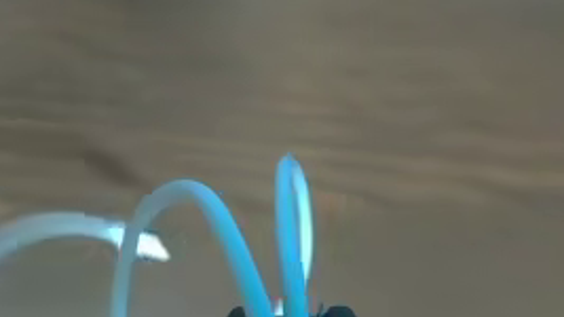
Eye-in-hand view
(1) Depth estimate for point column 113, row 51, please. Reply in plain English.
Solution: 42.0 cm.
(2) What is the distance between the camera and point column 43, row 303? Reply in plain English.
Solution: 37.9 cm.
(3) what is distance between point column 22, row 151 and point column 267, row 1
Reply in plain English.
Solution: They're about 18.6 cm apart.
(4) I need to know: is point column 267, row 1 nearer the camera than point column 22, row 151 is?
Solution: Nope.
